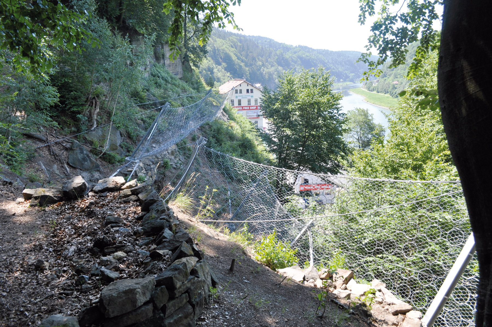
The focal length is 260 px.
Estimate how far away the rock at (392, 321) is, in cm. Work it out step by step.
Edge pixels: (384, 317), (399, 322)
Physical span ≈ 14.0 cm
Span in the image = √((399 − 384)² + (322 − 317)²) = 16 px
Depth = focal length × physical span / span in the image = 260 × 14.0 / 16 = 227.5 cm
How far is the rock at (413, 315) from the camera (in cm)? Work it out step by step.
Edge pixels: (405, 314), (422, 316)
Physical span ≈ 15.3 cm
Span in the image = √((422 − 405)² + (316 − 314)²) = 17 px
Depth = focal length × physical span / span in the image = 260 × 15.3 / 17 = 234.0 cm
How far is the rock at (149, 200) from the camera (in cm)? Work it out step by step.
Edge pixels: (141, 210), (159, 196)
Physical span ≈ 24.5 cm
Span in the image = √((159 − 141)² + (210 − 196)²) = 23 px
Depth = focal length × physical span / span in the image = 260 × 24.5 / 23 = 277.0 cm
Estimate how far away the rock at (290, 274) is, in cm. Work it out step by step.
Edge pixels: (277, 269), (303, 280)
Physical span ≈ 33.0 cm
Span in the image = √((303 − 277)² + (280 − 269)²) = 28 px
Depth = focal length × physical span / span in the image = 260 × 33.0 / 28 = 306.4 cm
